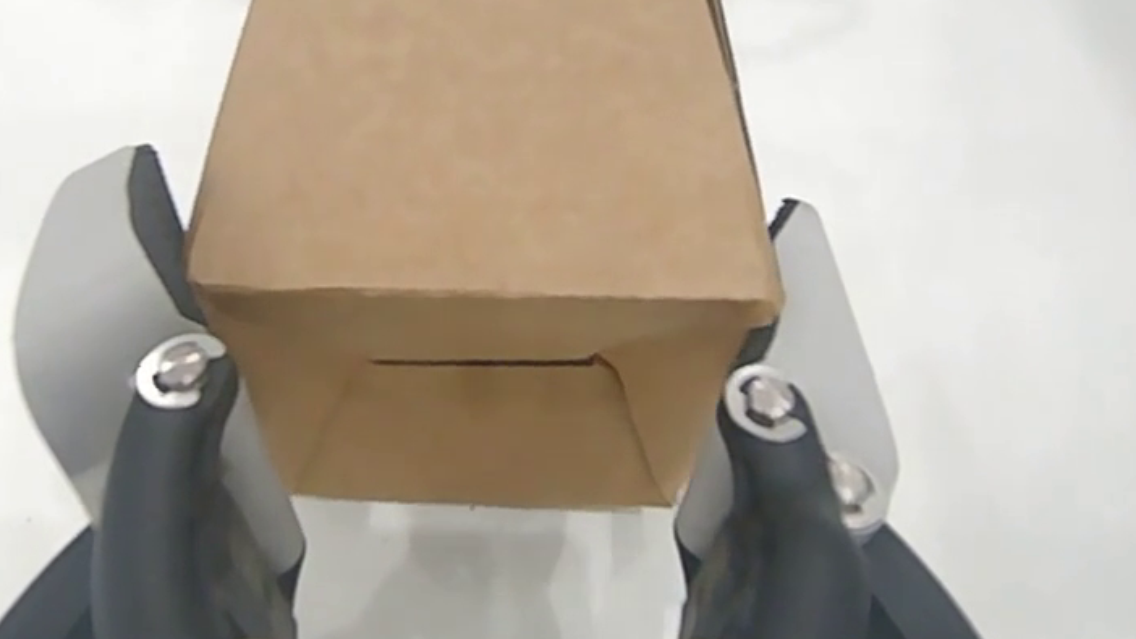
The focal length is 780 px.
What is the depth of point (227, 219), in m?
0.10
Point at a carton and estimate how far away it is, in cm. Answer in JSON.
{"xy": [473, 133], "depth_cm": 11.6}
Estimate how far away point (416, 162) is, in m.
0.11
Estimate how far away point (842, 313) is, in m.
0.10
